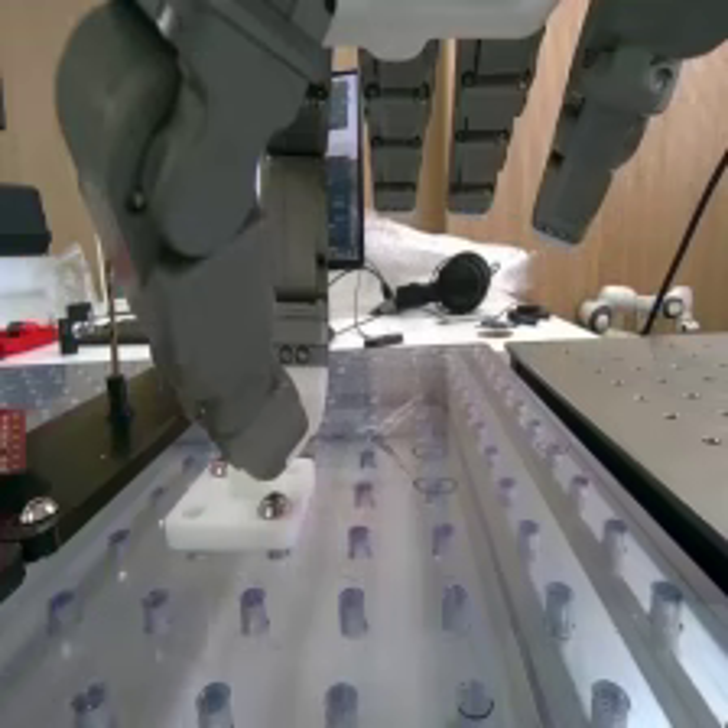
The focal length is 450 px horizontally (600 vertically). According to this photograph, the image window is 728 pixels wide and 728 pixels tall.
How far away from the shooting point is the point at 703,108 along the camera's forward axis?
96.94 inches

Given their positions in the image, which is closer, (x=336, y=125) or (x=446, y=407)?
(x=446, y=407)

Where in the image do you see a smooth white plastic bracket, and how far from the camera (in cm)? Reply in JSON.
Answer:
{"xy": [222, 518], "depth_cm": 13.0}

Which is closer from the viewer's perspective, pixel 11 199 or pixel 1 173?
pixel 11 199

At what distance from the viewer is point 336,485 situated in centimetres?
16.1

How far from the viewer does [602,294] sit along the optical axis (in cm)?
236.4

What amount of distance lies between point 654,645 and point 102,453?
0.19m

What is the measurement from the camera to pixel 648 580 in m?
0.11

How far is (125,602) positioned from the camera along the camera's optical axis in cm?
11.1

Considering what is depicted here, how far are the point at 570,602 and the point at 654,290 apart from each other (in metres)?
3.02

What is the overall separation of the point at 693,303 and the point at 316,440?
3.12 metres

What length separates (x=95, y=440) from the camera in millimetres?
192

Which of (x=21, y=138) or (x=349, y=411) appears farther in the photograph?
(x=21, y=138)

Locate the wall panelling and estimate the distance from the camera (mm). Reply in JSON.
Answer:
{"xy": [641, 209], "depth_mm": 2547}

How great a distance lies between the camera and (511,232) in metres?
2.48

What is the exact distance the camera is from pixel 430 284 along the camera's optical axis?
1039 mm

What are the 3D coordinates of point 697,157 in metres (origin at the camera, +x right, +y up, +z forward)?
(1.857, 0.874, 2.498)

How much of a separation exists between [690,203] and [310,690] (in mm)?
3159

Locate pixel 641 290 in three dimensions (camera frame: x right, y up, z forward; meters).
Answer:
(1.613, 0.319, 2.613)
